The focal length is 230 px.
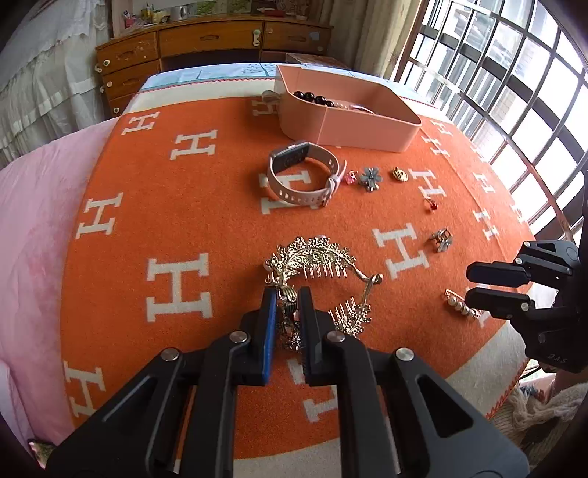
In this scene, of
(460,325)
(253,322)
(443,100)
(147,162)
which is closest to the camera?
(253,322)

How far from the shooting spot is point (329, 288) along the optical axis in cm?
14.8

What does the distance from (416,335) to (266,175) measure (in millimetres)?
181

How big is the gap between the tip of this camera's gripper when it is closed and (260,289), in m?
0.021

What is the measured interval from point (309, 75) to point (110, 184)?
11.31 inches

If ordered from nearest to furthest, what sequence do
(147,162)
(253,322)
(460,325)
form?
(253,322), (460,325), (147,162)

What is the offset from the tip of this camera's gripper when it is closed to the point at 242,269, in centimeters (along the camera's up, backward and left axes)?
(0.9, -1.7, 3.1)

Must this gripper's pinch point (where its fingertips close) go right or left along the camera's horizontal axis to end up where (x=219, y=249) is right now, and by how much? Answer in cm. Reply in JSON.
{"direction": "left", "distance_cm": 4.8}

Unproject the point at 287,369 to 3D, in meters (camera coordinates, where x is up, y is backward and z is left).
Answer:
(-0.083, -0.116, 0.001)

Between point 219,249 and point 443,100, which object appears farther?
point 443,100

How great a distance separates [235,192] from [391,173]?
0.547ft

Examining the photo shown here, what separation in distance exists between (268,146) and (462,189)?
26.4 cm

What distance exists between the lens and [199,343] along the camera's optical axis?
0.384ft

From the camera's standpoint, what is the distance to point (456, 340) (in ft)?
0.437

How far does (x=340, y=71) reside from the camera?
423 mm

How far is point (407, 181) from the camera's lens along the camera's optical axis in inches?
8.81

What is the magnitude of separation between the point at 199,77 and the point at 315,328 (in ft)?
1.417

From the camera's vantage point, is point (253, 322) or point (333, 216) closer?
point (253, 322)

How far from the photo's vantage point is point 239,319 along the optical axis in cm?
12.9

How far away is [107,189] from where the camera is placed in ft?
0.542

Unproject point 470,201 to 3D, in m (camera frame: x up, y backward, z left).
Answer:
(0.039, -0.231, -0.246)

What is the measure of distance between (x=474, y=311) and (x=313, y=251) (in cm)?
16.6

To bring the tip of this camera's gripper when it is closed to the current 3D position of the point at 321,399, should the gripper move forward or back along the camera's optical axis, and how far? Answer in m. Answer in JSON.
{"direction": "back", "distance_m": 0.023}

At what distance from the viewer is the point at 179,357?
0.200 ft

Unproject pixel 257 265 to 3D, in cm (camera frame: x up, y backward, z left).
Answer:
(-2.3, -15.0, 2.1)

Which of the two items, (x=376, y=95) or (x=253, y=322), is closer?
(x=253, y=322)

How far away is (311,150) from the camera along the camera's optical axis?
20.3 centimetres
